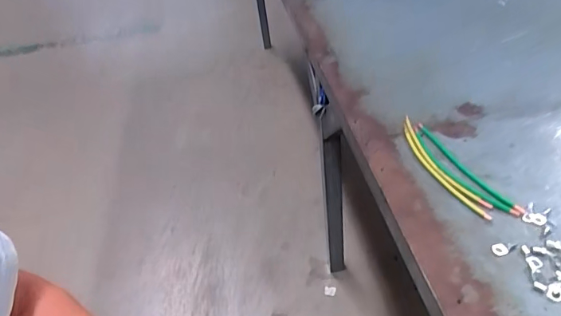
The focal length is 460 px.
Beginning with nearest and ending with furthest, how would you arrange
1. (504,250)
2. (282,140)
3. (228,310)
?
(504,250) → (228,310) → (282,140)

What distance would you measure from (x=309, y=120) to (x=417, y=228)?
103.7 centimetres

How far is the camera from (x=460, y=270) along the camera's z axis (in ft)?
1.536

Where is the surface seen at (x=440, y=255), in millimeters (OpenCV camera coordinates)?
(169, 103, 483)

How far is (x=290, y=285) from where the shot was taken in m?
1.216

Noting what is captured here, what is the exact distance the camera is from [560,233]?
49.7 cm

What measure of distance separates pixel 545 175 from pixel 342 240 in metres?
0.678

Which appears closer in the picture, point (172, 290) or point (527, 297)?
point (527, 297)

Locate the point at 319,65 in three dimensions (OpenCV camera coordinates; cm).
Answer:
(7.4, -17.4, 86.2)

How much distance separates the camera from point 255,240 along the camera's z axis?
139.7 cm

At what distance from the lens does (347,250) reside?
3.932 feet

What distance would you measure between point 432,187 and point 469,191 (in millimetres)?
43

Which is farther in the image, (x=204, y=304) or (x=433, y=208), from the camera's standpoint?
(x=204, y=304)

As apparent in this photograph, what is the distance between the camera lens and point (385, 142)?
648 mm

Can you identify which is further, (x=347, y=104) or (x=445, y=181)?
(x=347, y=104)

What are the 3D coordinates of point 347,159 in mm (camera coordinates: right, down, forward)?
(149, 3, 1024)

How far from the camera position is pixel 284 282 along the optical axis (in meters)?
1.217

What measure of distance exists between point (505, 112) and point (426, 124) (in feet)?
0.433

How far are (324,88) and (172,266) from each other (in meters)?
0.776

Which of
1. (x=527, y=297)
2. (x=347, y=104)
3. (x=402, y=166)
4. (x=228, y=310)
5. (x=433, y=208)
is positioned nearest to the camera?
(x=527, y=297)

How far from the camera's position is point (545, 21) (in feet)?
2.965

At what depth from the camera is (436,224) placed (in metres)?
0.517

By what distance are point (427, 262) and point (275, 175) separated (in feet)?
4.081
